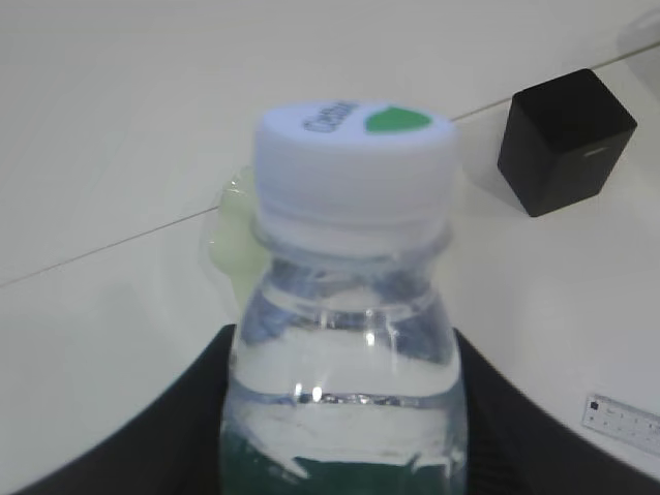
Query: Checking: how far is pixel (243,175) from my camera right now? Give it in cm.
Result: Its depth is about 51.7 cm.
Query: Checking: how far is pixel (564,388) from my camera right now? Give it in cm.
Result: Its depth is about 42.6 cm.
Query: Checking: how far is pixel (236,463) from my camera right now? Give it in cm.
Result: Its depth is about 8.8 cm.
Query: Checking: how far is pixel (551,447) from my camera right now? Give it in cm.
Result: Its depth is about 7.3 cm.
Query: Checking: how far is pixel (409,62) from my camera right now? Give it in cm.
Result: Its depth is about 62.2 cm.
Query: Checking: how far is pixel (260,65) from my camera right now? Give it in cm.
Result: Its depth is about 66.0 cm.
